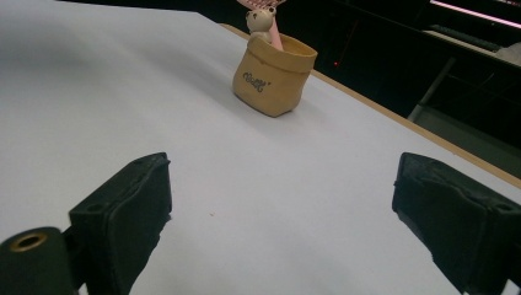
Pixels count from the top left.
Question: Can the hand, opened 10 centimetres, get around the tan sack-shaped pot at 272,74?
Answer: Yes.

